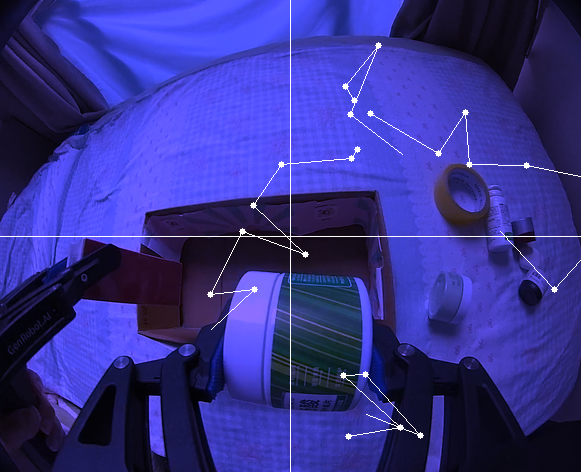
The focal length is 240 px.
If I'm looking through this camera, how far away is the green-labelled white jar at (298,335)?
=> 7.7 cm
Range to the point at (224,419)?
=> 27.2 cm
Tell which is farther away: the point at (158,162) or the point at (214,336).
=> The point at (158,162)
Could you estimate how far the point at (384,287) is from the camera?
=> 21.9 cm
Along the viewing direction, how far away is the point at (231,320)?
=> 8.1 cm
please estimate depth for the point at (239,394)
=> 7.8 cm
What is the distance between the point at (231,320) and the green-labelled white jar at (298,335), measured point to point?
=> 2.5 cm
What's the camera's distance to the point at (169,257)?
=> 32.1 cm
